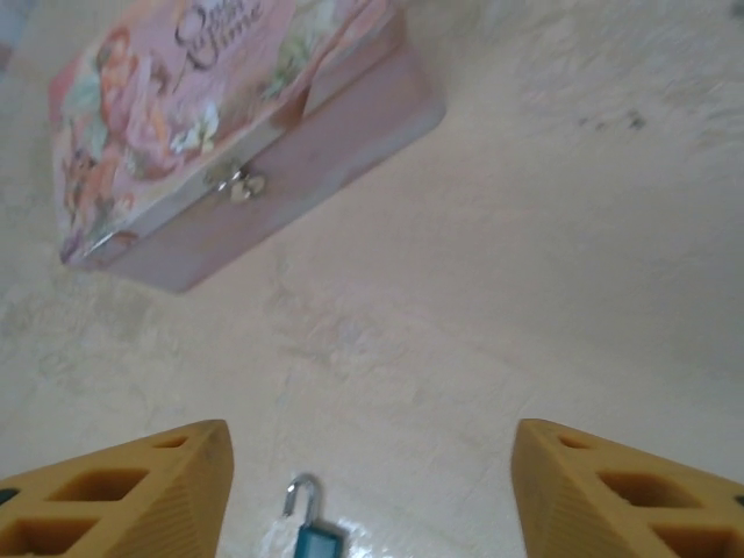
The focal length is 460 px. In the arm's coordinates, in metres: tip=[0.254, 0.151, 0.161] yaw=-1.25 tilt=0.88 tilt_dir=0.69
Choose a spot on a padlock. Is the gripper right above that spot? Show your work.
Padlock: at (312, 529)
Spot straight below the gripper: (499, 437)
Gap right in the image ~ -0.102 m
Gap up in the image ~ -0.047 m
Image right, in the arm's axes = (cos(yaw), sin(yaw)) = (cos(-1.25), sin(-1.25)) = (0.315, -0.949)
Image up, in the arm's axes = (-sin(yaw), cos(yaw)) = (0.949, 0.315)
Move = gap right * image right + gap up * image up = -0.102 * (0.315, -0.949) + (-0.047) * (0.949, 0.315) = (-0.077, 0.082) m
New position = tip + move = (0.254, 0.151) + (-0.077, 0.082) = (0.177, 0.233) m
Distance to move = sqrt((-0.077)**2 + 0.082**2) = 0.112 m
Lined up (within 0.02 m)? 0.112 >= 0.02, so no
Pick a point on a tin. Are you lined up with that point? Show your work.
Tin: at (222, 150)
Spot straight below the gripper: (499, 437)
Gap right in the image ~ -0.114 m
Gap up in the image ~ 0.141 m
Image right, in the arm's axes = (cos(yaw), sin(yaw)) = (cos(-1.25), sin(-1.25)) = (0.315, -0.949)
Image up, in the arm's axes = (-sin(yaw), cos(yaw)) = (0.949, 0.315)
Move = gap right * image right + gap up * image up = -0.114 * (0.315, -0.949) + 0.141 * (0.949, 0.315) = (0.098, 0.153) m
New position = tip + move = (0.254, 0.151) + (0.098, 0.153) = (0.352, 0.304) m
Distance to move = sqrt(0.098**2 + 0.153**2) = 0.182 m
Lined up (within 0.02 m)? 0.182 >= 0.02, so no
